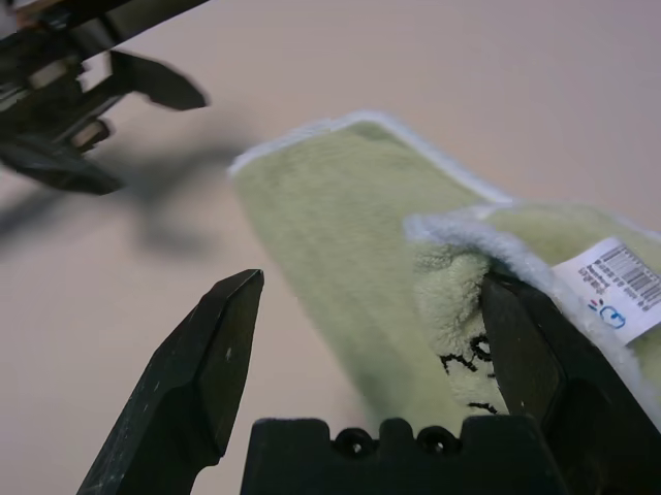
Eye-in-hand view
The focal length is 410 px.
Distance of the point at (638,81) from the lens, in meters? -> The camera is 0.25 m from the point at (638,81).
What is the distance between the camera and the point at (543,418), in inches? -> The depth is 3 in.
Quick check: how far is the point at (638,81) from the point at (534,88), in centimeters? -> About 6 cm apart.
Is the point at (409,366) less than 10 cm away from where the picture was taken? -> no
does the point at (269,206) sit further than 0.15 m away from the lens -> yes
